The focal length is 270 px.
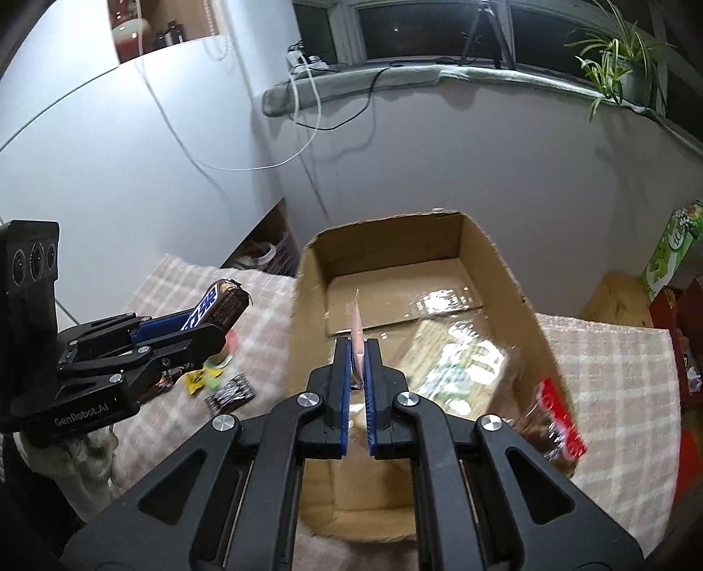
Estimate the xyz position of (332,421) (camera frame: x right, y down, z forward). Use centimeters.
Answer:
(-0.6, 4.3, 7.3)

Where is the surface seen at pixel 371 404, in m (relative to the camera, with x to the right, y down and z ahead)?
(0.006, 0.040, 0.079)

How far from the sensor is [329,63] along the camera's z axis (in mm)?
931

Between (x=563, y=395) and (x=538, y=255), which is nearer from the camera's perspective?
(x=563, y=395)

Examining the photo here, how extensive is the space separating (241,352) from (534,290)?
0.742 metres

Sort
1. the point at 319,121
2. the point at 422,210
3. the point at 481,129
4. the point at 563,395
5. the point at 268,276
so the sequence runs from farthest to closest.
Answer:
1. the point at 422,210
2. the point at 319,121
3. the point at 481,129
4. the point at 268,276
5. the point at 563,395

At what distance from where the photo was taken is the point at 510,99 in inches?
14.20

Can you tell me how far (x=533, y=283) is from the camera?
0.629 metres

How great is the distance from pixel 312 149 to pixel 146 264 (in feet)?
1.513

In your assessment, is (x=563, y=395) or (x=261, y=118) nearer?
(x=563, y=395)

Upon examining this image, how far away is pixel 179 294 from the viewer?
0.344 meters

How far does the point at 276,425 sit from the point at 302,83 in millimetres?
635

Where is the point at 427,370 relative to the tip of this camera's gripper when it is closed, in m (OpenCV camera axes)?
(0.050, 0.028, 0.046)

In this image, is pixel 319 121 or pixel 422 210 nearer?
pixel 319 121

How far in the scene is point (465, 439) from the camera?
0.199ft

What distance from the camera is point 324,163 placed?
63.0cm

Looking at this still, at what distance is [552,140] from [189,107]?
28.81 inches

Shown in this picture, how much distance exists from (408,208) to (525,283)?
38.8 centimetres

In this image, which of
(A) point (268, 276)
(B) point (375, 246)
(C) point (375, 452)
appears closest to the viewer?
(C) point (375, 452)

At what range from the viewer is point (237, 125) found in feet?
1.743

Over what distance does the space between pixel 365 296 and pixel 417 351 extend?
0.322ft

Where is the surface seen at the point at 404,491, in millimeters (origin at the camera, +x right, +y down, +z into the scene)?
(36, 151, 144)

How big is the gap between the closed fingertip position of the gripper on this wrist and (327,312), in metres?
0.141

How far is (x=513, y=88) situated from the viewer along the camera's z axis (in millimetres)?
341

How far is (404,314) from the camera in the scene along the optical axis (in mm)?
251

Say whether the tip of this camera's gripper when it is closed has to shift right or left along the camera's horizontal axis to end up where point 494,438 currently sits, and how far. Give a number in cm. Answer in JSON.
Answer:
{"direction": "right", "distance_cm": 3.6}

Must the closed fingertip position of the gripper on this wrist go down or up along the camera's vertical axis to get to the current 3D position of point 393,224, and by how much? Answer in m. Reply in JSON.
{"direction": "up", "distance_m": 0.090}
